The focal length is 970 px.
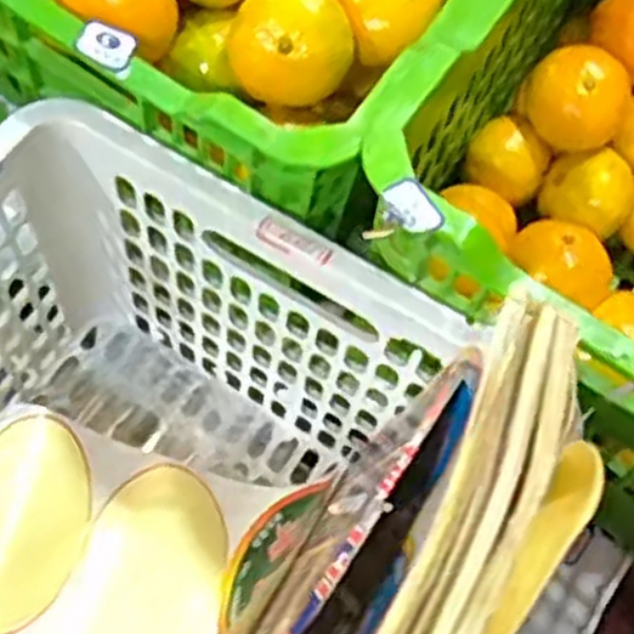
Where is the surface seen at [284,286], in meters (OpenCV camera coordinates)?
(-0.018, -0.017, 0.535)

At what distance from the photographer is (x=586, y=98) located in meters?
0.596

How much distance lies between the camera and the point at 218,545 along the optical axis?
645 mm

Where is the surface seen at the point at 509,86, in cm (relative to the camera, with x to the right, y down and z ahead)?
(12.7, -15.1, 64.1)

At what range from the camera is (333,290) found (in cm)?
50.5

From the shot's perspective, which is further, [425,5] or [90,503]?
[90,503]

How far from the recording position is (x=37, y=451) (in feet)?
2.098

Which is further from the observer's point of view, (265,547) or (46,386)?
(46,386)

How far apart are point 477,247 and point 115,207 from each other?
0.789 ft

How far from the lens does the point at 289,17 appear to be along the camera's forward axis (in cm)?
48.4

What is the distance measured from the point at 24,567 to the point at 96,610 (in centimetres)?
5.3

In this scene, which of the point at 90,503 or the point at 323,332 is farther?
the point at 90,503

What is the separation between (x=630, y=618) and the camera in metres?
0.924

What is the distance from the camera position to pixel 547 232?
584 mm

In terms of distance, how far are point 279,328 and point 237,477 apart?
156mm

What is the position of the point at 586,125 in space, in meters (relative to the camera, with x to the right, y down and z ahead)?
(0.166, -0.118, 0.602)

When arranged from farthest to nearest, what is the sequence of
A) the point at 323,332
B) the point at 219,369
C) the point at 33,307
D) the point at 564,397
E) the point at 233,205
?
1. the point at 219,369
2. the point at 33,307
3. the point at 323,332
4. the point at 233,205
5. the point at 564,397

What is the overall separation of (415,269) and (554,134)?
18.5 centimetres

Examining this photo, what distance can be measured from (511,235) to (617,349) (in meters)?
0.162

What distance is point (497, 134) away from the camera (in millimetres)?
617

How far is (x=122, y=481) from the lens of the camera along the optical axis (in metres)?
0.656

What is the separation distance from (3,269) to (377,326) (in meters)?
0.224

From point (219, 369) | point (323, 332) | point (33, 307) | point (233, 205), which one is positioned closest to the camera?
point (233, 205)
